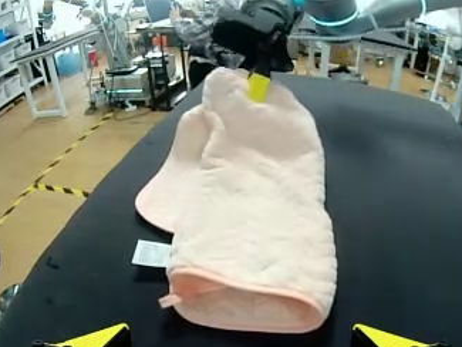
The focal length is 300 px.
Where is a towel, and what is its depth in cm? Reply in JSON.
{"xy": [239, 187], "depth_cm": 34.9}
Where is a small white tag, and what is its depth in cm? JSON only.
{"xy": [149, 253], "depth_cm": 31.2}
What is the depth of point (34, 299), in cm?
27.9
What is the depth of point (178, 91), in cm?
257.8
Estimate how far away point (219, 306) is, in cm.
25.8
